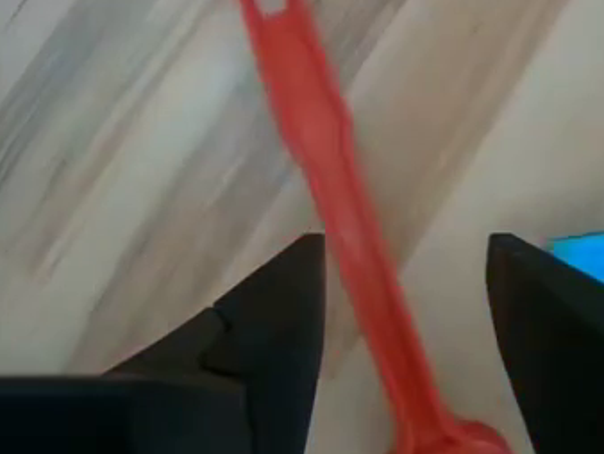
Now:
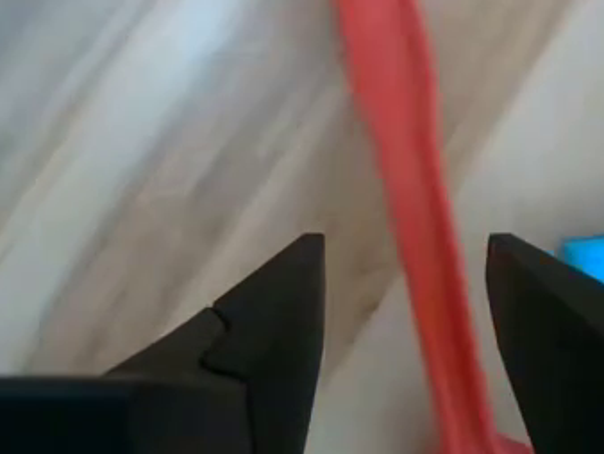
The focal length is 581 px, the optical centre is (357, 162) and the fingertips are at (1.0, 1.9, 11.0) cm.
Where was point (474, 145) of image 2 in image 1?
[460, 162]
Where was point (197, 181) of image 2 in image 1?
[221, 192]
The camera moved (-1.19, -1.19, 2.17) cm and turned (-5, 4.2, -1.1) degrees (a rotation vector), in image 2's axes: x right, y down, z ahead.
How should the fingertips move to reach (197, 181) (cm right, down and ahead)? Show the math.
In image 1: (221, 192)
Lens distortion: small
Without the rotation = (221, 192) rotated by (5, -4.2, 1.1) degrees = (175, 138)
Shift in y = 138 - 181 = -43 px
Pixels from centre = 138 - 162 = -24 px
Depth = (focal length * move down - pixels from centre * move ahead) / shift = (581 * (-1.19) - (-24) * 2.17) / (-43) = (-691.39 - (-52.08)) / (-43) = -639.31 / (-43) = 14.9 cm
Right of the camera = (x - centre x) * depth / focal length = (197 - 357) * 14.9 / 581 = -4.1 cm
Down from the camera = (y - centre y) * depth / focal length = (181 - 162) * 14.9 / 581 = 0.5 cm
From the fingertips = (right, down, depth) - fingertips = (-4.1, 0.5, 14.9) - (1.0, 1.9, 11.0) = (-5.1, -1.4, 3.9) cm
Between the fingers? no
